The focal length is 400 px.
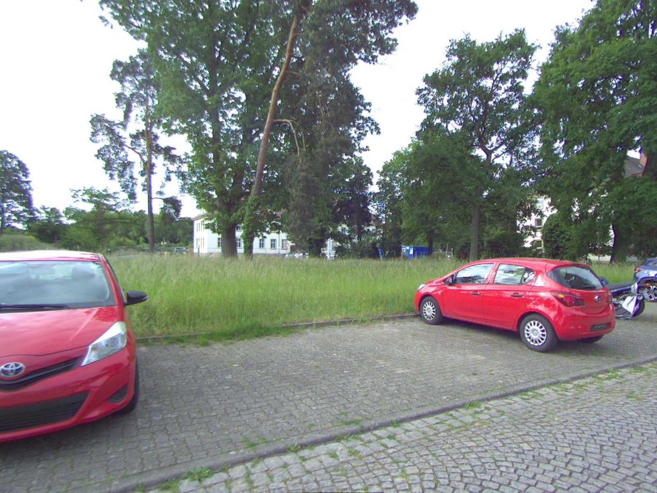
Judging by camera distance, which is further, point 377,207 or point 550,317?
point 377,207

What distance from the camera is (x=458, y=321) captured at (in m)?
8.66

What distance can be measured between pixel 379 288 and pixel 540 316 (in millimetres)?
4197

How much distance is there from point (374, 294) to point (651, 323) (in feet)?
20.6

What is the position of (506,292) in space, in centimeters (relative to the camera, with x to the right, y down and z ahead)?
(315, 79, 709)

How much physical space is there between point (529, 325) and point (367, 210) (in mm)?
49348

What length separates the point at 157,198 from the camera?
4370 cm

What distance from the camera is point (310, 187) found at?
24130mm

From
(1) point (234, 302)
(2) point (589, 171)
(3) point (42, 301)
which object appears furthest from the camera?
(2) point (589, 171)

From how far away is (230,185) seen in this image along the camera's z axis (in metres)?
28.1

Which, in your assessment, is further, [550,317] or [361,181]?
[361,181]

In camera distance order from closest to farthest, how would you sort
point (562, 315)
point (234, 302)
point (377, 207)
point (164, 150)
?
point (562, 315) < point (234, 302) < point (164, 150) < point (377, 207)

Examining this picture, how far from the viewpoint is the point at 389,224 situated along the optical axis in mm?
55567

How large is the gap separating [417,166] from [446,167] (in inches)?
85.9

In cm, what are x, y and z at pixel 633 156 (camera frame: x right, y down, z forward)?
(5697, -1614, 7428)

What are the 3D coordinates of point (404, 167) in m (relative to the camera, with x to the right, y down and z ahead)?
(5.45, -5.41, 28.85)

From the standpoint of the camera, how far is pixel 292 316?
8.24m

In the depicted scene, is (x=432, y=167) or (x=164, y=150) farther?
(x=164, y=150)

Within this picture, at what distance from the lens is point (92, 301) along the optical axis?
3.87 metres

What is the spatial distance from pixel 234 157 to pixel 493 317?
23157 mm

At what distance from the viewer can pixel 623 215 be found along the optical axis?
3224 cm

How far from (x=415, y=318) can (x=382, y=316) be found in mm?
745

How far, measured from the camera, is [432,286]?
867 centimetres
